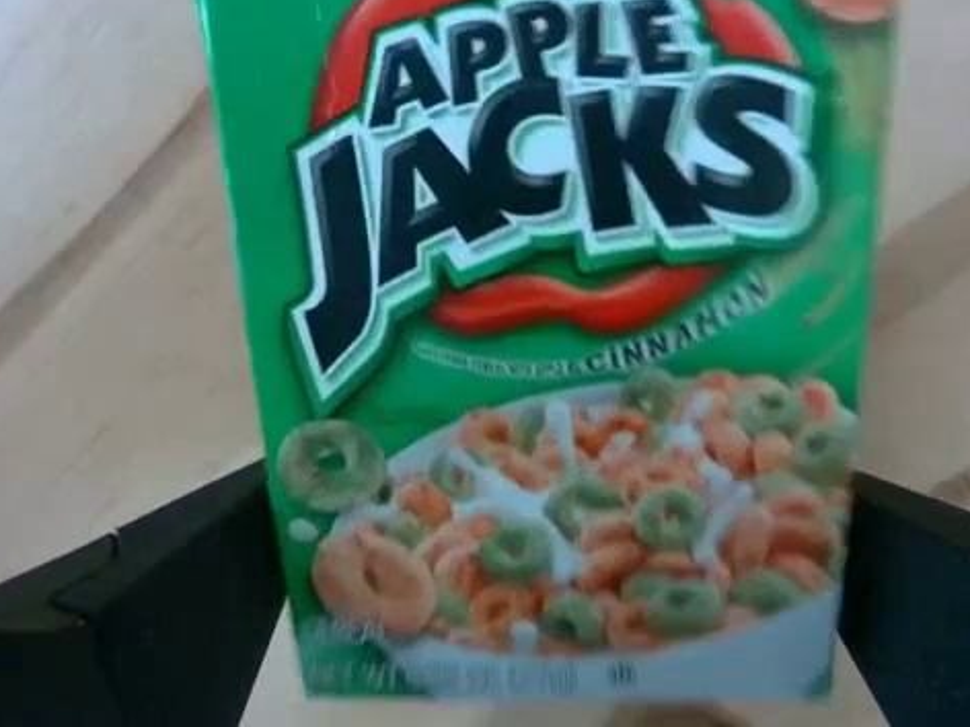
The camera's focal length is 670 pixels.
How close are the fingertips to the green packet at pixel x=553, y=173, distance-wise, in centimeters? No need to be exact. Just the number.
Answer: 5
